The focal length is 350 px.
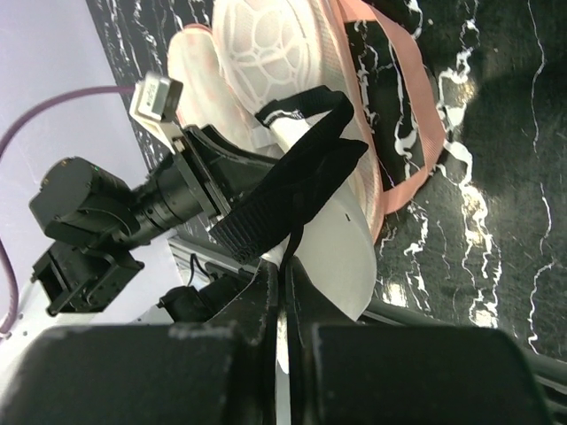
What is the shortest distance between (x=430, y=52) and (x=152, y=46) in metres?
0.471

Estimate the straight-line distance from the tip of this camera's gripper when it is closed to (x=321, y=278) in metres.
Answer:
0.031

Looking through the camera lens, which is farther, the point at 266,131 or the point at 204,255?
the point at 204,255

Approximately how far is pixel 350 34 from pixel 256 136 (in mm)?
163

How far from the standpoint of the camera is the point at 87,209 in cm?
28.2

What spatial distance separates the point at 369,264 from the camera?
7.54 inches

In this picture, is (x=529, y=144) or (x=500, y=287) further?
(x=500, y=287)

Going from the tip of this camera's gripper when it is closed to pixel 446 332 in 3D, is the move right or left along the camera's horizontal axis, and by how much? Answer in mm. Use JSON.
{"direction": "right", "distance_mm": 17}

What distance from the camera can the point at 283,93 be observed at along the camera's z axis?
367 mm

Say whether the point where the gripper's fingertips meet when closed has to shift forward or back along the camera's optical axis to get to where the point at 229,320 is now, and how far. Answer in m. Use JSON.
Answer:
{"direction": "back", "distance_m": 0.070}

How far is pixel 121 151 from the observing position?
2.608ft

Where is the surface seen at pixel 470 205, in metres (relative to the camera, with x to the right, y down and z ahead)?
(0.147, -0.008, 0.275)

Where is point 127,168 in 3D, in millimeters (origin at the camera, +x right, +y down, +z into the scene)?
(-374, -111, 807)

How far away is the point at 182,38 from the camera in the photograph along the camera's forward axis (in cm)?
46.1

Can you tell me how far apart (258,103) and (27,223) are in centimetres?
61.0

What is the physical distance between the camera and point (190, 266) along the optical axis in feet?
2.600

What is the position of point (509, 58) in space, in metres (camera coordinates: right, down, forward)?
(0.142, -0.101, 0.219)

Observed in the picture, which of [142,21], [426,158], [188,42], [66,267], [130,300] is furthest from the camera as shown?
[130,300]

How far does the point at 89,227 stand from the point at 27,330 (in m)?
0.145

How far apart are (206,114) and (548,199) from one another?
1.390 ft

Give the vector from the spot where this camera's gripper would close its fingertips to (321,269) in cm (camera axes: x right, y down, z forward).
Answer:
(1.9, 0.7, 2.2)

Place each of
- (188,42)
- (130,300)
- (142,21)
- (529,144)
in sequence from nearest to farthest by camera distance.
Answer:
(529,144), (188,42), (142,21), (130,300)

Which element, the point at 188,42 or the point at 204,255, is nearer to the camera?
the point at 188,42

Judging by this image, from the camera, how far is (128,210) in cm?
31.3

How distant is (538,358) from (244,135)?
384 mm

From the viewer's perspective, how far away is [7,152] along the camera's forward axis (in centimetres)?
67.0

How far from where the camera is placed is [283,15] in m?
0.326
